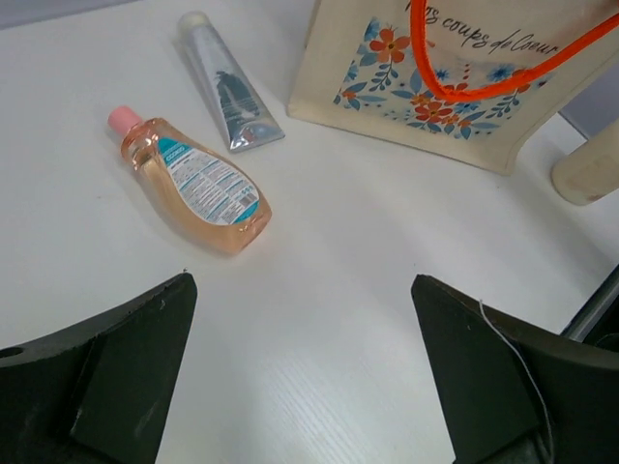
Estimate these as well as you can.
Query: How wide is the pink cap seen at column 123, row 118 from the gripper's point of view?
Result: 2.8 centimetres
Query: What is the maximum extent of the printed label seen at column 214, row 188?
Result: 11.5 centimetres
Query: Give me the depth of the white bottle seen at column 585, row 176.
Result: 52.3 centimetres
